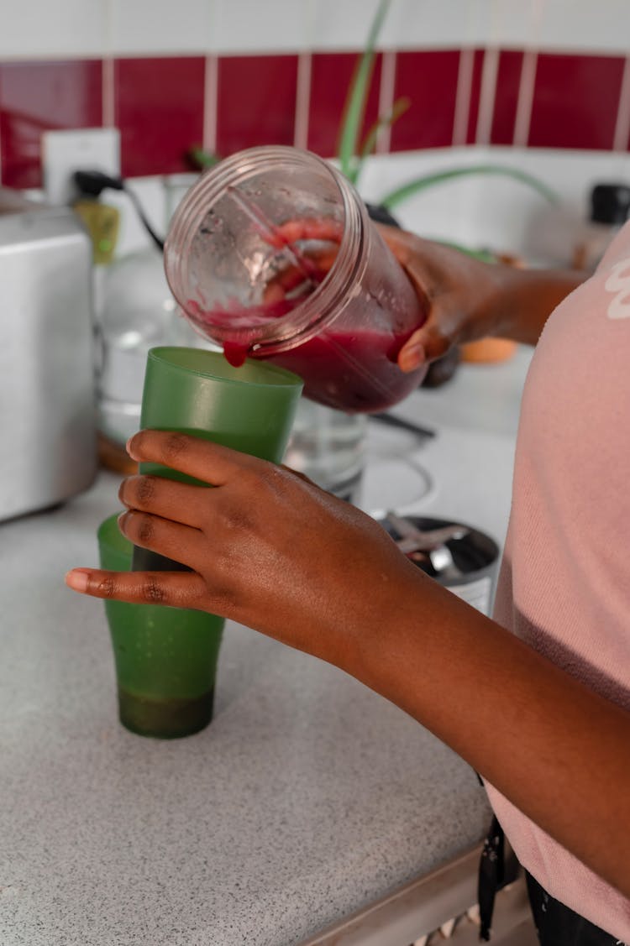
- Would a 72 millimetres slot accommodate the glass jar at x=296, y=276 widthwise? Reply YES or NO.
- NO.
- Find the distance between the green plastic cup at x=158, y=655 and the glass jar at x=296, y=276. Tell me briefly.
- Looks like 234 millimetres.
- How far away does the glass jar at x=296, y=276 sit from the point where this was shot? Answer in a sentence.
- The depth is 1034 millimetres.
